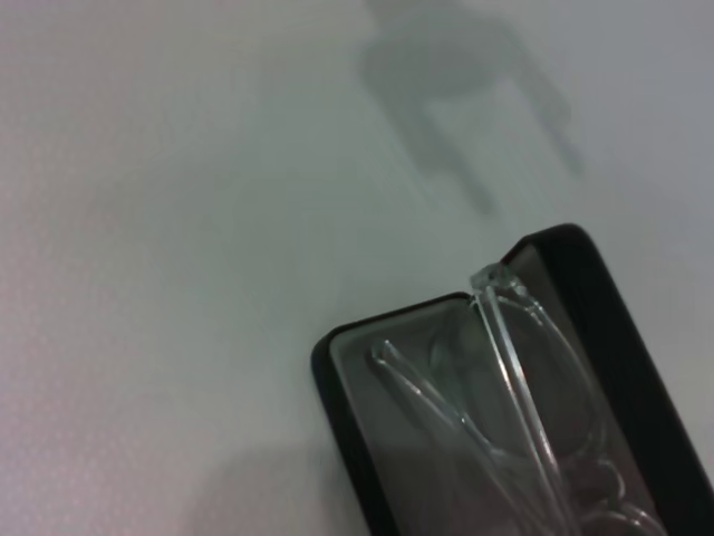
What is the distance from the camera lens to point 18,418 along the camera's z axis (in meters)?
0.187

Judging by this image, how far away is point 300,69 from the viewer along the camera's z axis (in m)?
0.281

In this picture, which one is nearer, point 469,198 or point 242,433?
point 242,433

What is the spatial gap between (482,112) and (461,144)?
0.027m

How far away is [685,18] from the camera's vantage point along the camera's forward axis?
463 mm

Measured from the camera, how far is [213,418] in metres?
0.210

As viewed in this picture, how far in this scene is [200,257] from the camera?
229mm

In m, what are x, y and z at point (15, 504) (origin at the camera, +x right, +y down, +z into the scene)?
(-0.091, 0.061, 0.178)

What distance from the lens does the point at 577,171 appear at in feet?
1.118

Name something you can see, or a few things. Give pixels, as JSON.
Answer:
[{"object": "clear glasses", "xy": [519, 381]}, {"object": "case", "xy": [348, 429]}]

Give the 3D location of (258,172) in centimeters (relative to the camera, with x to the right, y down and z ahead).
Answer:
(-4.0, -3.6, 25.3)

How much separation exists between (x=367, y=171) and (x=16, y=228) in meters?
0.131

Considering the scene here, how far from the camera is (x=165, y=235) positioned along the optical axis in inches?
8.90

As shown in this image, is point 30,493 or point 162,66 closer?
point 30,493

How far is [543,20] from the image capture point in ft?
1.243

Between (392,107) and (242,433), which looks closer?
(242,433)

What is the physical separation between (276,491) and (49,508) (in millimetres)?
64

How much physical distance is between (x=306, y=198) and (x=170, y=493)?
0.116 m
